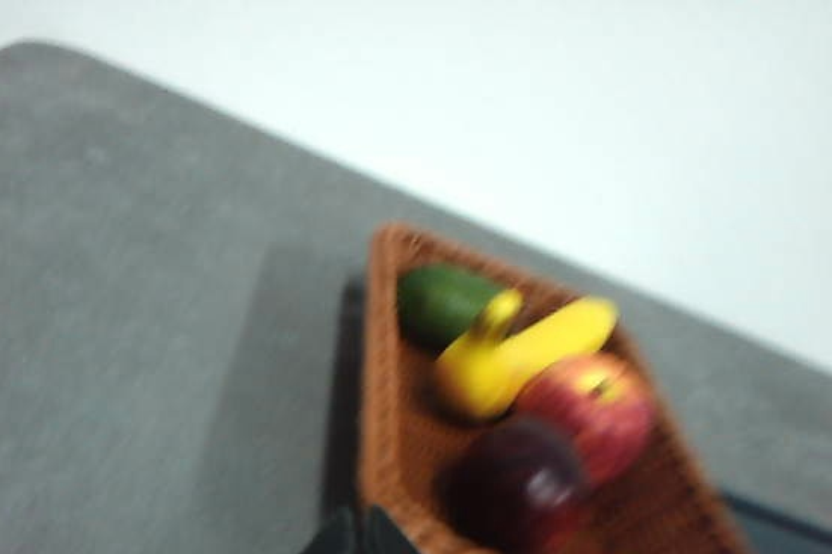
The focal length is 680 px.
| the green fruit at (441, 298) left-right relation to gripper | right |
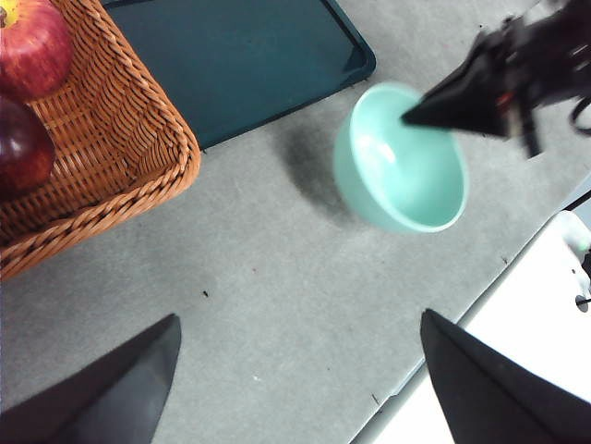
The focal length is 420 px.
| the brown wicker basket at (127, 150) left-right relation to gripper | left |
